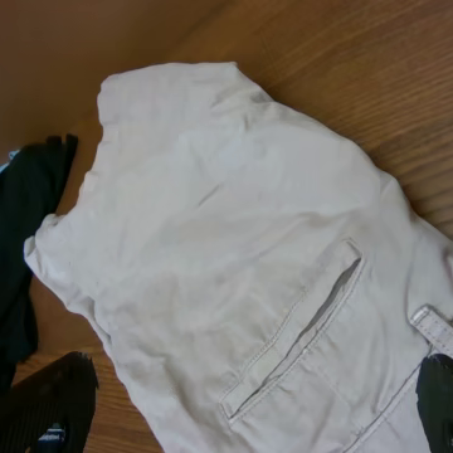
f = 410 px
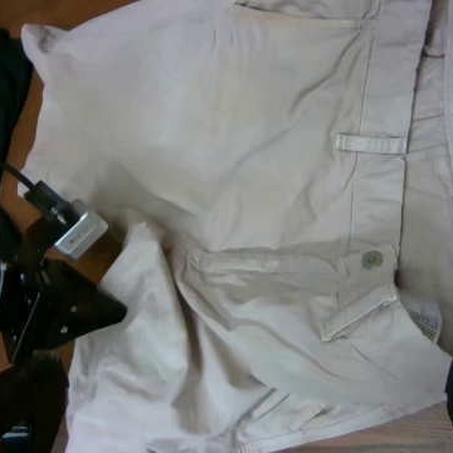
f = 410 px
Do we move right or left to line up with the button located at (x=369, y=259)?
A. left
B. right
B
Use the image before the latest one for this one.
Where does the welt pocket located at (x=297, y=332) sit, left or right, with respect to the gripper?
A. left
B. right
B
